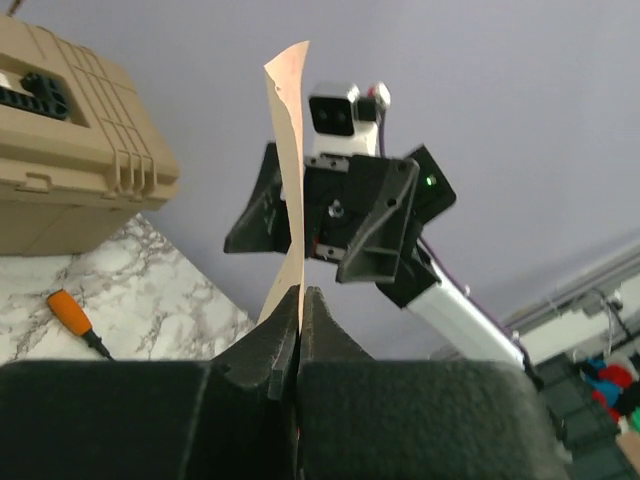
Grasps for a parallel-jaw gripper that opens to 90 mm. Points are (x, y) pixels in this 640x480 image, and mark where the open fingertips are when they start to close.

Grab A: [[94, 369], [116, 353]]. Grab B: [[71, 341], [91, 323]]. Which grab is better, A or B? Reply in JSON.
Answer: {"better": "B", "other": "off_balance"}

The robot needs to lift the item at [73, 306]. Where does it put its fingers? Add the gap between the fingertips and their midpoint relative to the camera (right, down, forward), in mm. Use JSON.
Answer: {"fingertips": [[50, 329], [81, 304]], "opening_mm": 60, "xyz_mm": [-341, 95, 516]}

